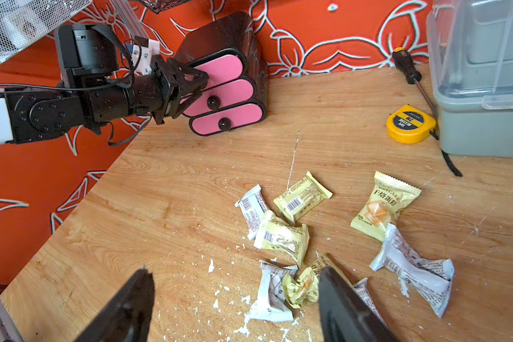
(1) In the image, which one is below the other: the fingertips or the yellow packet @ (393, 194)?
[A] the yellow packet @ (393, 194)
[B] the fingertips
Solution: B
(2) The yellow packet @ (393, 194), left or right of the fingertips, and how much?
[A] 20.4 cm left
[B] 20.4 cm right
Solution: B
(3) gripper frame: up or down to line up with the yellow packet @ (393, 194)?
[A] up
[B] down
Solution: B
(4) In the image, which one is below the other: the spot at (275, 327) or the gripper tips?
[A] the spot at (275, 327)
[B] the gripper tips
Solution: A
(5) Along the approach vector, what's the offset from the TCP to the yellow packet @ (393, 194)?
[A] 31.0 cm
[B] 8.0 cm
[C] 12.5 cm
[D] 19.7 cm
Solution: D
